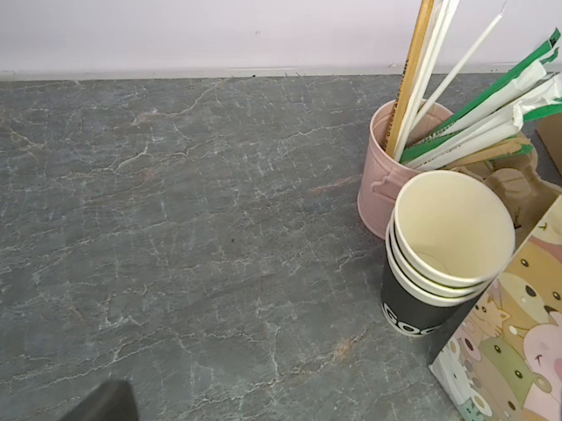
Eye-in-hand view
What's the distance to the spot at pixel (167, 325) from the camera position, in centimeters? 42.4 cm
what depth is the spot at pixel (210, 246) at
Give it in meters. 0.465 m
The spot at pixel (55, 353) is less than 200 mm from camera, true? Nope
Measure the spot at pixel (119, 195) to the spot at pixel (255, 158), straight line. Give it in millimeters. 152 mm
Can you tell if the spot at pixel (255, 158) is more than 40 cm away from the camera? Yep
